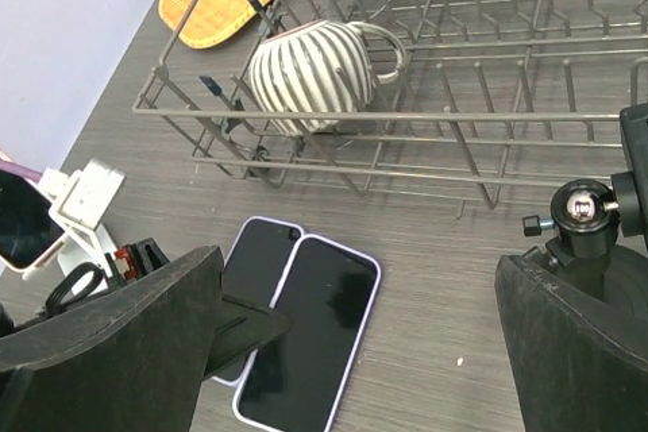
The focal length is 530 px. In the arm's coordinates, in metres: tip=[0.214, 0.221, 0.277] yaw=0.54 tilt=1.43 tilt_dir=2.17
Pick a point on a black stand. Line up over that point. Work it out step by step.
Black stand: at (583, 213)
Spot straight below the gripper: (519, 415)
Offset right in the picture ~ 0.063 m
Offset up in the picture ~ 0.049 m
Picture right, in the arm's axes = (cos(yaw), sin(yaw)) = (cos(0.54), sin(0.54)) = (0.858, 0.514)
Picture up, in the arm's axes = (-sin(yaw), cos(yaw)) = (-0.514, 0.858)
Move = offset right * picture right + offset up * picture up = 0.063 * (0.858, 0.514) + 0.049 * (-0.514, 0.858) = (0.029, 0.074) m
Goal = tip + move = (0.214, 0.221) + (0.029, 0.074) = (0.243, 0.295) m
Distance to move = sqrt(0.029**2 + 0.074**2) = 0.079 m
Already lined up (within 0.02 m)? 0.079 >= 0.02, so no
